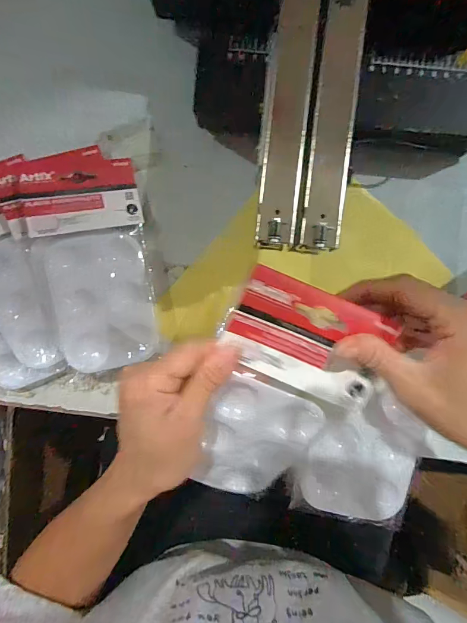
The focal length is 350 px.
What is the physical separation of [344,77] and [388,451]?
0.275m

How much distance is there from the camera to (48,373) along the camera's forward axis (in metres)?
0.355

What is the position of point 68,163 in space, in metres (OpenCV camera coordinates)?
(-0.152, -0.136, 0.325)

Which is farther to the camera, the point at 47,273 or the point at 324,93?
the point at 47,273

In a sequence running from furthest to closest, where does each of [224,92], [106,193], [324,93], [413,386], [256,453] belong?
[106,193], [224,92], [256,453], [324,93], [413,386]

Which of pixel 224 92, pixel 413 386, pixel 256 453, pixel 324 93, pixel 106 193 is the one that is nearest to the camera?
pixel 413 386

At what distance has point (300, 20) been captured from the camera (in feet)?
0.748

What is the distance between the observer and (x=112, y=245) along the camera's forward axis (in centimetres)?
33.2

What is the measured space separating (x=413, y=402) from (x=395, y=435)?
9.5 centimetres

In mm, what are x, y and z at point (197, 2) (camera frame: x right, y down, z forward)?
(-27, -230, 264)

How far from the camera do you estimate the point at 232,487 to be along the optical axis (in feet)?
0.936

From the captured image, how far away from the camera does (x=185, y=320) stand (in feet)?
1.173

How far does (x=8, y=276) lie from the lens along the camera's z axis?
1.088 ft

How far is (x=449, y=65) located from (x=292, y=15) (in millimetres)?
145

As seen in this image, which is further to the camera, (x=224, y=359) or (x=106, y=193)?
(x=106, y=193)

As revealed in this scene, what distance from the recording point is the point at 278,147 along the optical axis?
23.3 cm

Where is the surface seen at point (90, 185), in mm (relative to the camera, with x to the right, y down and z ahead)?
(-134, -117, 330)

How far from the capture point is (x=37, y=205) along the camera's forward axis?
0.314m

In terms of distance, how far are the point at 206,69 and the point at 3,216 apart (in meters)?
0.221

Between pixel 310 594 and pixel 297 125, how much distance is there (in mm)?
342

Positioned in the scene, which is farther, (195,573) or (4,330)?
(4,330)

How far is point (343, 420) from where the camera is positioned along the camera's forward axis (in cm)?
28.2

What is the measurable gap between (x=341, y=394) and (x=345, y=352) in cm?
3.9
